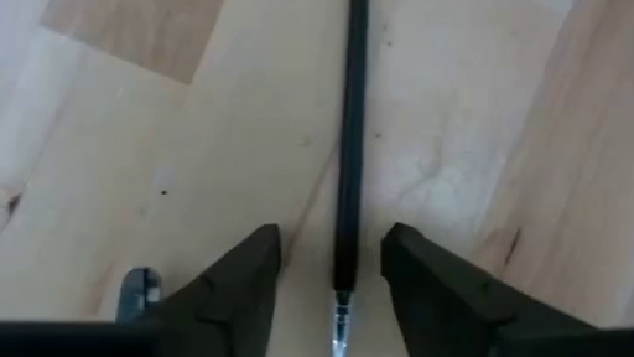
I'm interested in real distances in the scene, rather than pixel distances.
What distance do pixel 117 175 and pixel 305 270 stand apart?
4.2 centimetres

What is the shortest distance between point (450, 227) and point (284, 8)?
0.177 ft

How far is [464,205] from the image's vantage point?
0.081 metres

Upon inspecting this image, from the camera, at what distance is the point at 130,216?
0.257 ft

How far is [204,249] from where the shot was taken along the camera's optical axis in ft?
0.258

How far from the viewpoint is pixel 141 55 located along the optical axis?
0.257ft

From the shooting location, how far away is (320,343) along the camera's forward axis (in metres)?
0.081

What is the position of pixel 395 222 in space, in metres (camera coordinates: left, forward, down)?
(-0.016, 0.082, 0.009)

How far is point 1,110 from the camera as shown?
0.077 meters

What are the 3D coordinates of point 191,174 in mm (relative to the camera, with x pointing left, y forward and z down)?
(25, 78, -1)

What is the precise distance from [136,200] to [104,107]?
0.064 feet

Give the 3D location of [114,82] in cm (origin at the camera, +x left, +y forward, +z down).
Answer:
(4.0, 7.8, -1.9)

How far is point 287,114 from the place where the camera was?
0.078m

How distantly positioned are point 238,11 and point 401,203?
50 millimetres

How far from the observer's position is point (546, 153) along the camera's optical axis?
0.265 feet

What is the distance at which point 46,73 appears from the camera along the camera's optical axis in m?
0.077

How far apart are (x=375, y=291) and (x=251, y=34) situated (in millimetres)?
56
